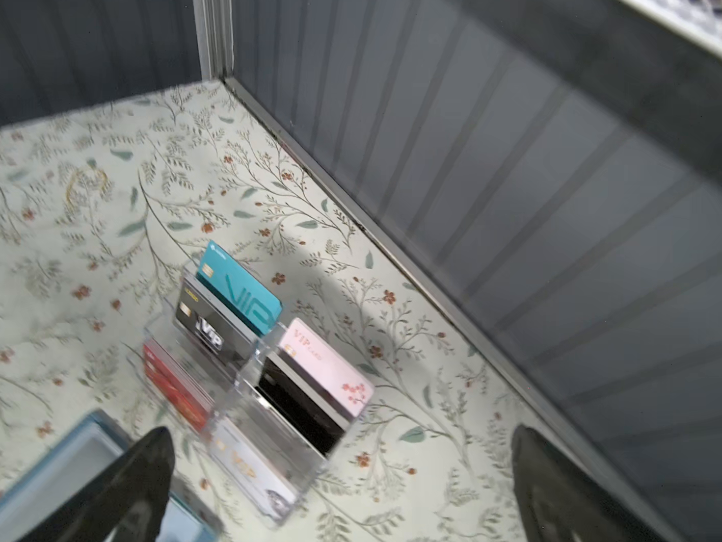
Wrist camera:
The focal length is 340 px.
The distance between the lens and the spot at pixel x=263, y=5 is 50.6 centimetres.
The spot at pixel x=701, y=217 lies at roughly 27.2 centimetres from the camera.
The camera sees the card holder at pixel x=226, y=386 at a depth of 31.0 centimetres.
